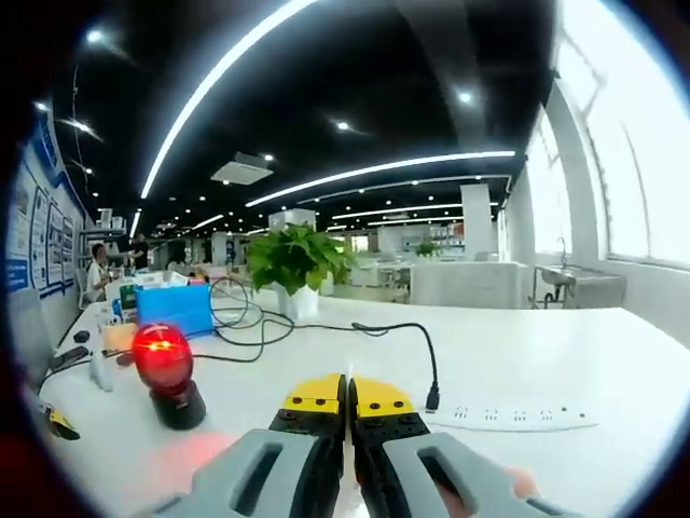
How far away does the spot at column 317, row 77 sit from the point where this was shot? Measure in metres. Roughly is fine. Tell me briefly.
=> Depth: 1.8 m.
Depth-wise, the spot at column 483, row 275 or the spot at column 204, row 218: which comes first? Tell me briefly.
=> The spot at column 483, row 275 is closest.
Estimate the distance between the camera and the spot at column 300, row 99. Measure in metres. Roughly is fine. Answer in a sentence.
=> The camera is 2.2 m from the spot at column 300, row 99.
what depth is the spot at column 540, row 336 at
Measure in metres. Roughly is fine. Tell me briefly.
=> It's roughly 0.4 m from the lens.
